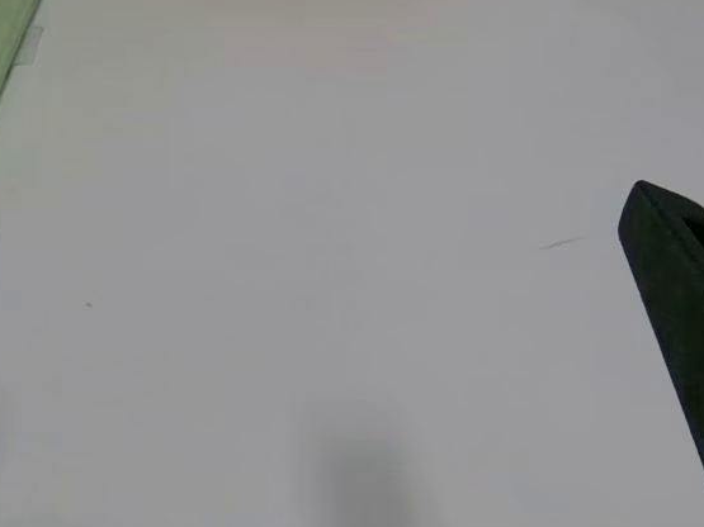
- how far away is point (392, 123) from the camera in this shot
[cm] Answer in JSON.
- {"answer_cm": 32.0}
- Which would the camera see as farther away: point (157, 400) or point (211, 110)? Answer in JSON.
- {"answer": "point (211, 110)"}
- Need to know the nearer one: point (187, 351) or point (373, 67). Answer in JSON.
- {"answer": "point (187, 351)"}
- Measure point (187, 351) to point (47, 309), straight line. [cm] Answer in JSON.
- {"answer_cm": 4.3}
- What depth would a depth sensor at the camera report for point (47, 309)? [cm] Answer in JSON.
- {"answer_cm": 22.8}
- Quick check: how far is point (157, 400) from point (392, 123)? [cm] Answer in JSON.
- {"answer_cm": 15.5}
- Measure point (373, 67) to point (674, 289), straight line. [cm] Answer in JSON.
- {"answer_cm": 25.5}
